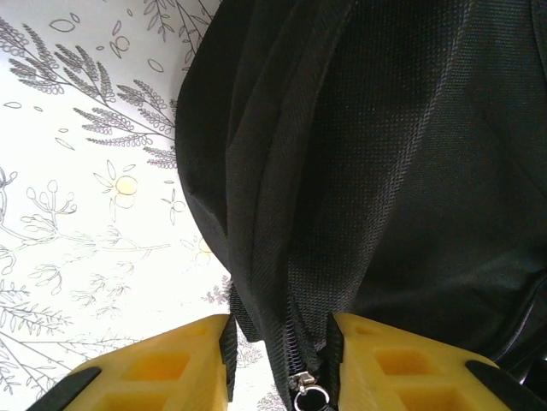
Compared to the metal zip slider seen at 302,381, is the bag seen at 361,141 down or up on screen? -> Up
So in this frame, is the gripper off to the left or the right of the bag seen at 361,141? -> Left
